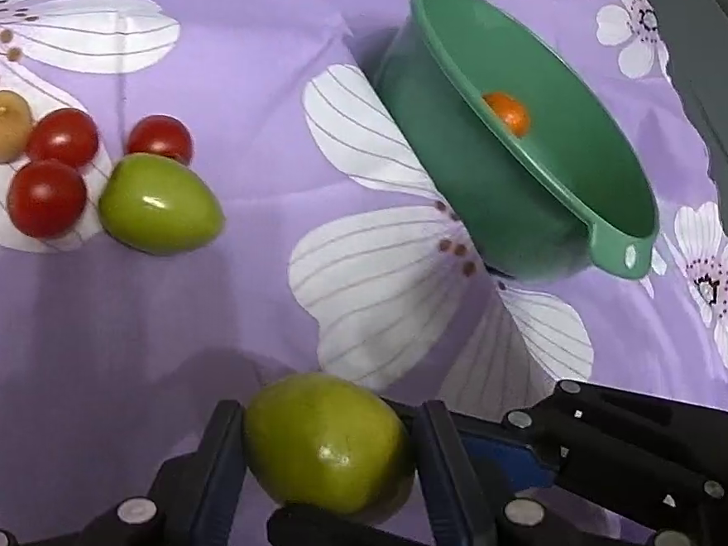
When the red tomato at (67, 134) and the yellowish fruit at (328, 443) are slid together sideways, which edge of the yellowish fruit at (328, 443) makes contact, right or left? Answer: left
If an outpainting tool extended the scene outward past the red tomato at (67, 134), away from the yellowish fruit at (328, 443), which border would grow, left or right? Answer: left
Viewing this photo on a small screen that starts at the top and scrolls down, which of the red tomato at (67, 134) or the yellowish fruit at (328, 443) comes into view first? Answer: the red tomato
